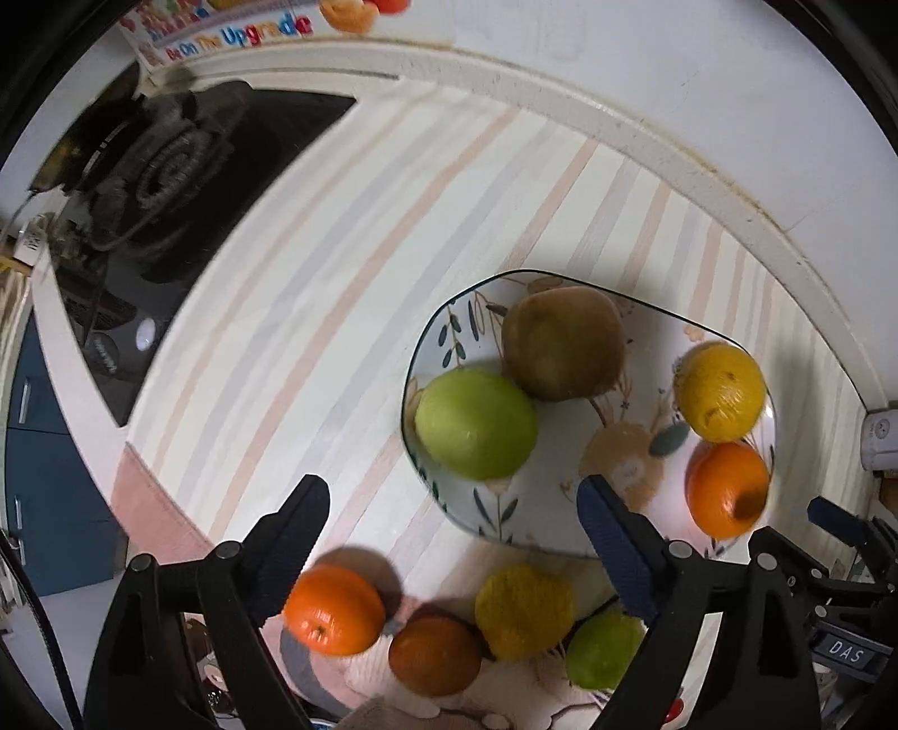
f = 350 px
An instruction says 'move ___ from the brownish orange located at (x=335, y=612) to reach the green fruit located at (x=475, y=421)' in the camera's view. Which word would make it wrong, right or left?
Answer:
left
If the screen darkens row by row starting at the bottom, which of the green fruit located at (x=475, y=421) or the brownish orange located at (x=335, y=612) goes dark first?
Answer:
the brownish orange
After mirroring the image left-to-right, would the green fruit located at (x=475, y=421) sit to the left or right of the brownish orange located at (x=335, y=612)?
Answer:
left
